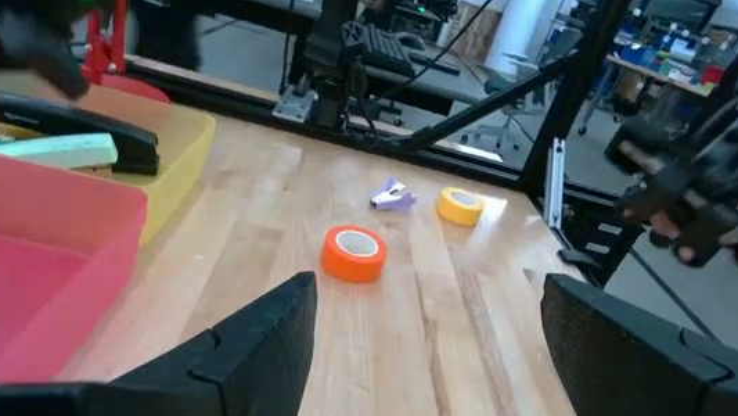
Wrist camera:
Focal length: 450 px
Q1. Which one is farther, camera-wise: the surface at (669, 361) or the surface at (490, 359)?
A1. surface at (490, 359)

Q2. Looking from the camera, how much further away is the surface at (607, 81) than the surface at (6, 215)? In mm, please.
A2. 4716

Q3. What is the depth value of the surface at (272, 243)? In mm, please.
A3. 443

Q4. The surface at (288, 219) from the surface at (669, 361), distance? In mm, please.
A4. 445

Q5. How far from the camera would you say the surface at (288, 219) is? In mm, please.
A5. 489

